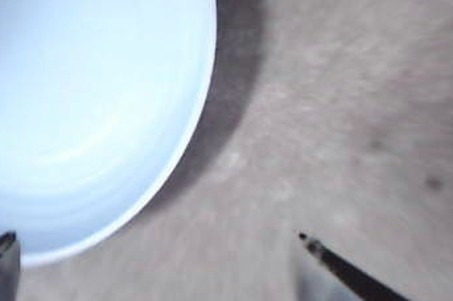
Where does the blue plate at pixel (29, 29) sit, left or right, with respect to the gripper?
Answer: Left.
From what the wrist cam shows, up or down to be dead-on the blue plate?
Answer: Up.
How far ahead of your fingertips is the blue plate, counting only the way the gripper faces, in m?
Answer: Around 0.175 meters.
